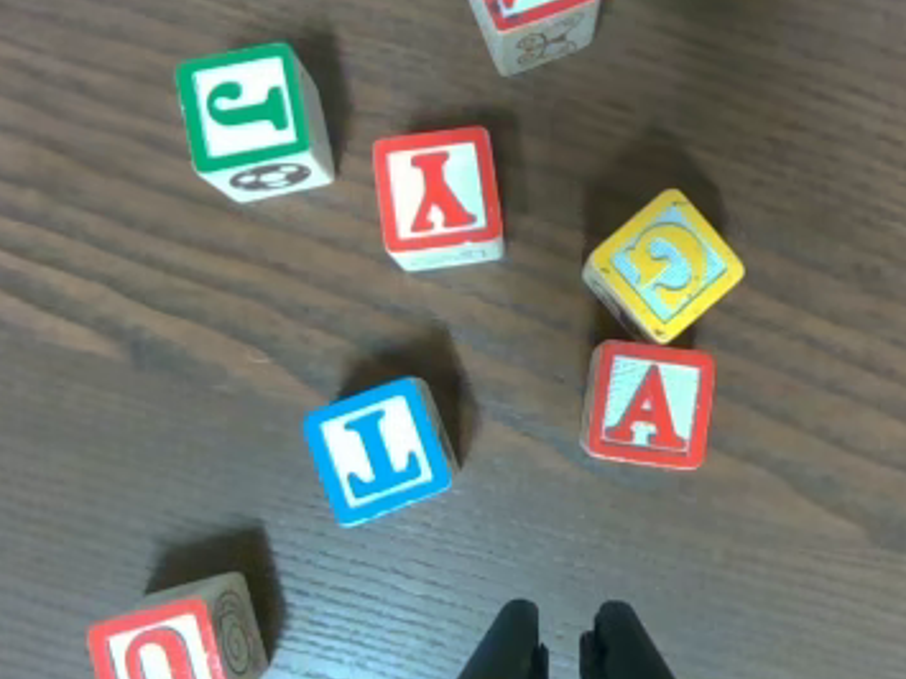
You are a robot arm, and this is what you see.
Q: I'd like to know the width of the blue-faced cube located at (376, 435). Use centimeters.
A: 3.2 centimeters
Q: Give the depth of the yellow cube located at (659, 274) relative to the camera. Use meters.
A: 0.214 meters
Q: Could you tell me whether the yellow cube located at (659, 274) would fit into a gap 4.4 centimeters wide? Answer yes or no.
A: yes
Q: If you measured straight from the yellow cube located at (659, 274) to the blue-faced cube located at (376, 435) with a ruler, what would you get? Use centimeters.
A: 8.3 centimeters
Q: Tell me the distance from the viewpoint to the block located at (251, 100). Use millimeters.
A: 211 millimeters
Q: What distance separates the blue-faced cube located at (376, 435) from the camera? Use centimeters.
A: 20.9 centimeters
